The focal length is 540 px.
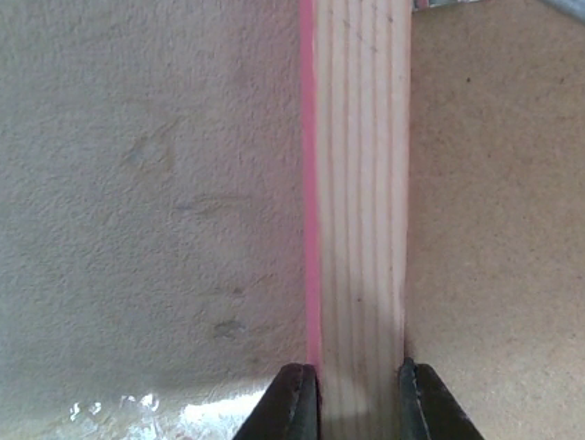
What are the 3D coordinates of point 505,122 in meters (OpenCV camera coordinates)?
(0.036, -0.016, 0.087)

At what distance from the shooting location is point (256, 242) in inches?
3.96

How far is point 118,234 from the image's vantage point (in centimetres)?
9.8

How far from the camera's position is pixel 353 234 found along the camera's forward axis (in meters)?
0.080

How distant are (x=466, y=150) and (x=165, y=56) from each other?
53mm

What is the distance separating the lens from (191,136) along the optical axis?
0.095 meters

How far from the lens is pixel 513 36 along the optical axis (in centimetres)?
8.4

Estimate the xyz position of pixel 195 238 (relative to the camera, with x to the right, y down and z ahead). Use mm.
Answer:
(-17, 3, 99)

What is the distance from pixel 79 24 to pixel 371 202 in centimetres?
5.5

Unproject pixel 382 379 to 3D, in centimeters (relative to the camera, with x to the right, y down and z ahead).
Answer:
(1.4, 2.5, 8.6)

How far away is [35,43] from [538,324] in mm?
99

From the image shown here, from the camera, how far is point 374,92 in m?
0.076

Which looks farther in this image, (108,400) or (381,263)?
(108,400)

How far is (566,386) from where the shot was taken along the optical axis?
0.327 feet

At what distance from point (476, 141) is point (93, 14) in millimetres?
66

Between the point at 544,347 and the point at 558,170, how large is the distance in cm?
3.4

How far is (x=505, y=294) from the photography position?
0.310 ft

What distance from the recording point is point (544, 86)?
8.6 centimetres

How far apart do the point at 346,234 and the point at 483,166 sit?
0.092 ft

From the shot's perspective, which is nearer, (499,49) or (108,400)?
(499,49)

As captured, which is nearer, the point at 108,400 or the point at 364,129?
the point at 364,129
